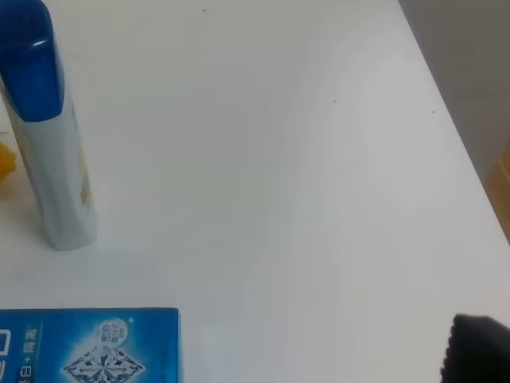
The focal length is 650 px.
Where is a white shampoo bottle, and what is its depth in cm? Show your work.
Location: (48, 147)
Edges: (13, 129), (74, 112)
Size in pixels = √((74 - 13)² + (129 - 112)²) = 63 px
Actual size ≈ 3.2 cm
Depth = focal length · actual size / size in pixels = 650 · 3.2 / 63 = 33.0 cm
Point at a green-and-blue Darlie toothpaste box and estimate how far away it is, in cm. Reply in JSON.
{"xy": [53, 367], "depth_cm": 34.6}
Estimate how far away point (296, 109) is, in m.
0.518
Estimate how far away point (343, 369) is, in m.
0.391
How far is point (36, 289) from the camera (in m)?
0.419
